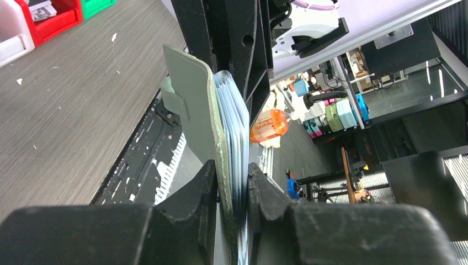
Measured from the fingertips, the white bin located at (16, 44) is 39.4 centimeters away.
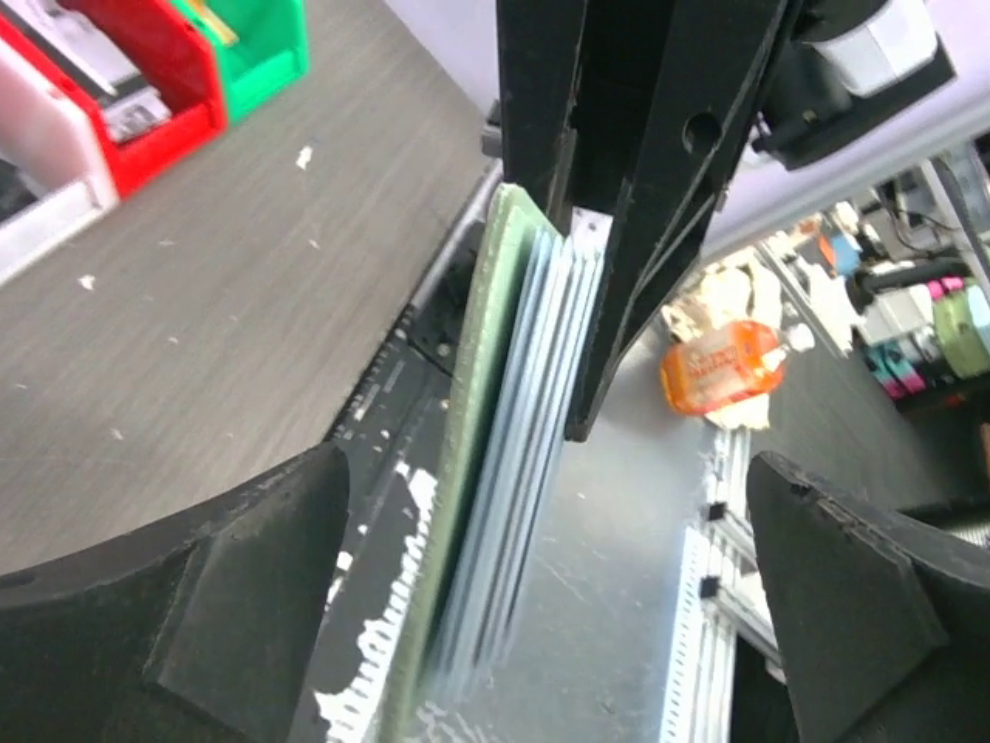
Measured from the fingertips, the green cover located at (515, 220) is 5.7 centimeters away.
